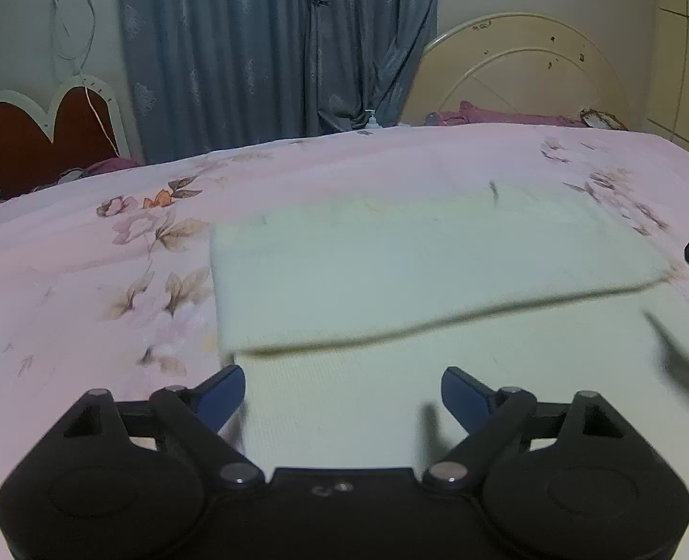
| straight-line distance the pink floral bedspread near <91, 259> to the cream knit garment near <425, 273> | 11.8 inches |
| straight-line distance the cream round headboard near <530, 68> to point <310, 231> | 73.8 inches |
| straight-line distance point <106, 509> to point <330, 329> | 6.9 inches |
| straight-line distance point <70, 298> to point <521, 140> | 24.8 inches |
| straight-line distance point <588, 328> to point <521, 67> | 72.7 inches |
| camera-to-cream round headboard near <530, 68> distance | 56.8 inches |
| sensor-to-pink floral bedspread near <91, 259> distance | 10.8 inches |
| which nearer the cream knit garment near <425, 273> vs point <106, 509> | point <106, 509> |
